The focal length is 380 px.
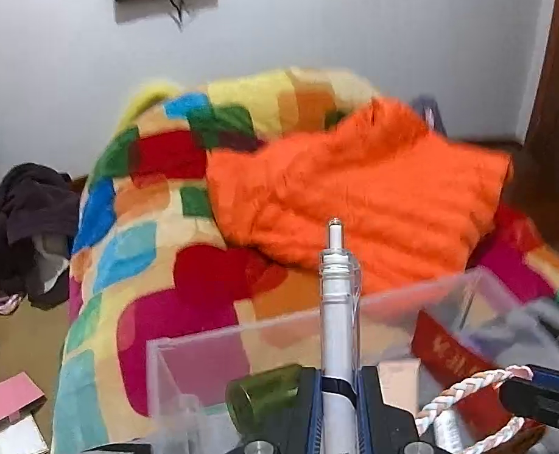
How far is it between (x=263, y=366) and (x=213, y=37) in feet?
5.009

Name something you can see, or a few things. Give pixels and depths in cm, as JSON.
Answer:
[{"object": "upright silvery pen", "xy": [339, 378], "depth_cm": 10.8}]

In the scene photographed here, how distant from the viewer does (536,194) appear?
5.838 feet

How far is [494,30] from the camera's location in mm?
1669

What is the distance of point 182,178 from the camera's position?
0.706 m

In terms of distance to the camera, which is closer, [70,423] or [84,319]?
[70,423]

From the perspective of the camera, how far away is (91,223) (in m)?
0.670

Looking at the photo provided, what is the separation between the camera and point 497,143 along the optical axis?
2.173 m

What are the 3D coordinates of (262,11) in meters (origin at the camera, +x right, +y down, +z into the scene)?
(-0.109, -0.927, 1.423)

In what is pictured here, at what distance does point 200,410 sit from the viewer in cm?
25.4

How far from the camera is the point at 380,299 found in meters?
0.248

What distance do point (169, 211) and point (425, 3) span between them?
1.665 meters

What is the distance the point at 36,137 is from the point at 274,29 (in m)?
1.134

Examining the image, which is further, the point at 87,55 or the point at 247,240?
the point at 87,55

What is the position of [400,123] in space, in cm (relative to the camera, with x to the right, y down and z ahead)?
(21.2, -19.5, 64.2)

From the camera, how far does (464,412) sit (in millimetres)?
222

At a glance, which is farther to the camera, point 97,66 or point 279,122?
point 97,66

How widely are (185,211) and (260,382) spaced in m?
0.462
